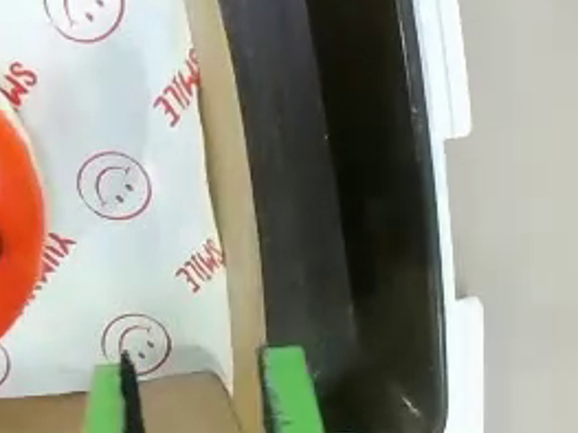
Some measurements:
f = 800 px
The picture puts the surface at x=499, y=104 at a depth of 43 centimetres.
The estimated depth of the surface at x=506, y=56 from the camera is 42 centimetres.
For the surface at x=467, y=12 versus the surface at x=543, y=258, closer to the camera is the surface at x=467, y=12.
The distance separating the surface at x=453, y=53 and the surface at x=543, y=258 is roughly 16 centimetres.
Relative to the camera, the surface at x=568, y=163 sits at a depth of 45 centimetres.
The estimated distance from the surface at x=506, y=56 to the surface at x=467, y=12 is 3 centimetres.
